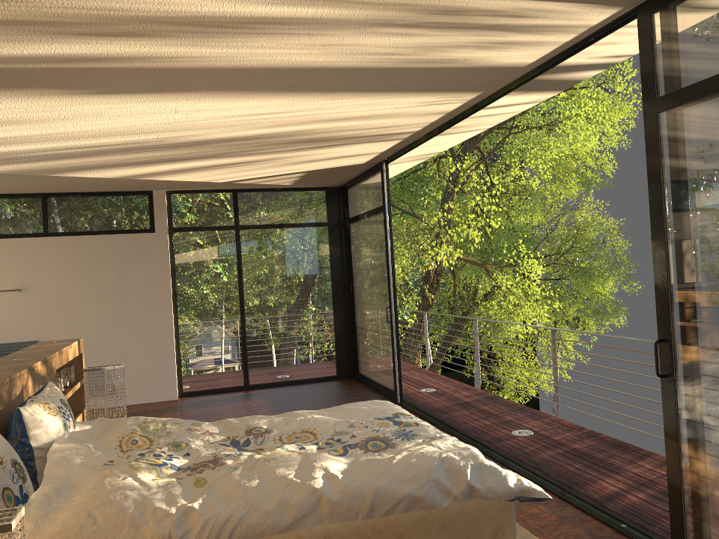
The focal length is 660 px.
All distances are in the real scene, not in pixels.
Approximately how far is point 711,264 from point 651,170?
1.73ft

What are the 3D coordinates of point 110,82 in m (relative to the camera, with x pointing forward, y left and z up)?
(2.52, 0.92, 0.69)

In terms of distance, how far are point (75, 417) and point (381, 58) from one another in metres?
3.80

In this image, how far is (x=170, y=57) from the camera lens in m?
2.36

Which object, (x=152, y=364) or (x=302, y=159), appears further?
(x=152, y=364)

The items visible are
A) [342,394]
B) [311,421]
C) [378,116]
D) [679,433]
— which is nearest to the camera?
[679,433]

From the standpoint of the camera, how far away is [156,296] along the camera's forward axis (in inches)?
312

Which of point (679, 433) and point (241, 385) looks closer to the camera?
point (679, 433)

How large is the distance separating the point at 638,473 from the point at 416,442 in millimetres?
1867

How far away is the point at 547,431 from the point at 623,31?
10.4ft

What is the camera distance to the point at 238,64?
2.60 meters

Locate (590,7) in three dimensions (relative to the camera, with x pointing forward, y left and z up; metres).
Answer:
(2.75, -0.98, 1.11)

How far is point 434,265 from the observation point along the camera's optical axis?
1022cm

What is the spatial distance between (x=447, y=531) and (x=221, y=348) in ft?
19.8

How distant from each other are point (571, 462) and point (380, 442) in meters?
1.93

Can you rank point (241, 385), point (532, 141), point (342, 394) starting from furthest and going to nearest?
point (532, 141), point (241, 385), point (342, 394)

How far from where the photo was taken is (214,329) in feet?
26.9

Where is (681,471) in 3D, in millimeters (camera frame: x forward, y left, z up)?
(2784, -1387, -872)

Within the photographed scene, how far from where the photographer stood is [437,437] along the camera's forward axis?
3.07 m

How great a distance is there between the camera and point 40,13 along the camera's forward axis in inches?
71.5

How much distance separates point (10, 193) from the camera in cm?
757

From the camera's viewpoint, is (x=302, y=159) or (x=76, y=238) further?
(x=76, y=238)

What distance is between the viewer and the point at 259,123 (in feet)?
12.3
